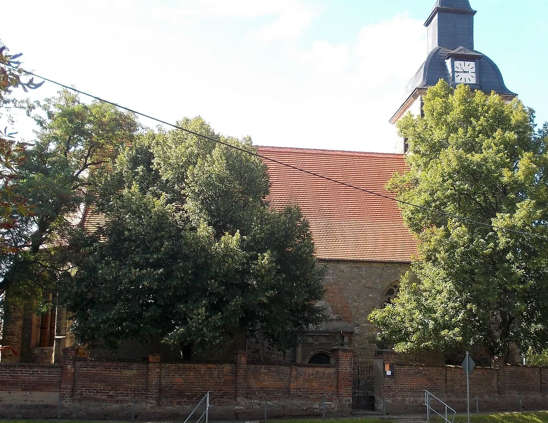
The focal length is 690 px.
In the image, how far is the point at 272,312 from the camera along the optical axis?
19622 mm

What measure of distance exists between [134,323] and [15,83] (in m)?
13.0

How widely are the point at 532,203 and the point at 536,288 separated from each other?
9.62 feet

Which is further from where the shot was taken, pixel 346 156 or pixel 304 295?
pixel 346 156

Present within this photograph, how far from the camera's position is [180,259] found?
19151mm

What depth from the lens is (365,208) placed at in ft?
93.9

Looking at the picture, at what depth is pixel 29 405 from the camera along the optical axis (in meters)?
19.5

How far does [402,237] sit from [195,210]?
10.6 meters

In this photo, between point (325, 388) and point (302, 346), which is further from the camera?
point (302, 346)

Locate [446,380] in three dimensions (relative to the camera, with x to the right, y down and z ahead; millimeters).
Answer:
(5647, 5526, 22677)

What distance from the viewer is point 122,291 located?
19257 mm

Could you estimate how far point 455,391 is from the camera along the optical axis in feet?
74.7

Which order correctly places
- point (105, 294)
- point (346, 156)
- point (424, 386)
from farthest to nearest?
point (346, 156) > point (424, 386) > point (105, 294)

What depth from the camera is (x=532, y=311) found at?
22.4 metres

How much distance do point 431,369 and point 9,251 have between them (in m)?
18.0

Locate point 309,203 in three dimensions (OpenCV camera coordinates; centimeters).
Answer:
(146, -35, 2855)

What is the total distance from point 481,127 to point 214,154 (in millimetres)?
9817

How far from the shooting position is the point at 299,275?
20239 millimetres

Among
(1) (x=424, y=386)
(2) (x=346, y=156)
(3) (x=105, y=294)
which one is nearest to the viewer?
(3) (x=105, y=294)

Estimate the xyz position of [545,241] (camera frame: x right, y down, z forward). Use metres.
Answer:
(8.46, 0.94, 21.22)

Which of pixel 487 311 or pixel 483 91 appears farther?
pixel 483 91

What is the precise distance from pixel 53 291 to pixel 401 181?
42.4 feet

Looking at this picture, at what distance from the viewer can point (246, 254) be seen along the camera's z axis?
19030 millimetres
